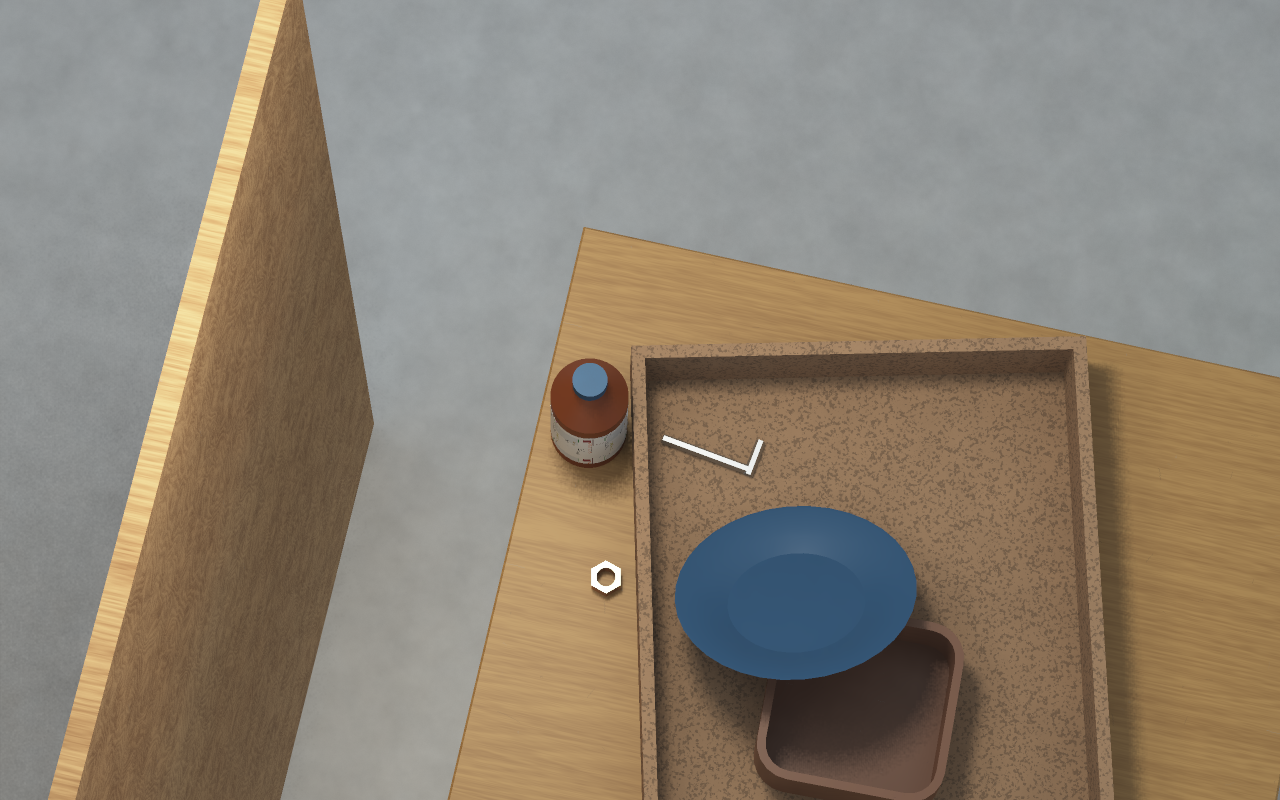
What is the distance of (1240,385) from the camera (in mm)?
3577

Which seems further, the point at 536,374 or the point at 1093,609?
the point at 536,374

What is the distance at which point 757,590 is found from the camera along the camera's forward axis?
11.347ft

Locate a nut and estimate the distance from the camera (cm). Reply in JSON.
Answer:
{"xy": [603, 568], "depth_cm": 350.8}

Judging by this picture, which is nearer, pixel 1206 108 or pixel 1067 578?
pixel 1067 578

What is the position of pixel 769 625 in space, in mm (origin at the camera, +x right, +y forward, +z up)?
(111, 3427, -194)

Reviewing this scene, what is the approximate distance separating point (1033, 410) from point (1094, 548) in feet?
0.546

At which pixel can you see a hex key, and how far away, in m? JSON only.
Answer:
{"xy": [719, 458], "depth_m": 3.539}

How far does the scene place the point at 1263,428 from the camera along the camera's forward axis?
356.7 centimetres

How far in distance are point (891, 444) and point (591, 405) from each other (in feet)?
0.991

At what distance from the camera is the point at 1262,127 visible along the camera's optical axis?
15.064 ft

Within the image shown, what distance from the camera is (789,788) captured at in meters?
3.445

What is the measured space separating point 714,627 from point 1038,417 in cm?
37.1

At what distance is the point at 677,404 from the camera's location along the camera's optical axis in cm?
356.0

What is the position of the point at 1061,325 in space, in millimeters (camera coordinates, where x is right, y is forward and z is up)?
(478, 4521, 84)

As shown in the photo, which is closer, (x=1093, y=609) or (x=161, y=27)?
(x=1093, y=609)

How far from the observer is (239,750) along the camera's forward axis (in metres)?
3.902

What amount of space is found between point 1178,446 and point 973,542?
20.6cm

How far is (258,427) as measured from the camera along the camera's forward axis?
353.4 centimetres
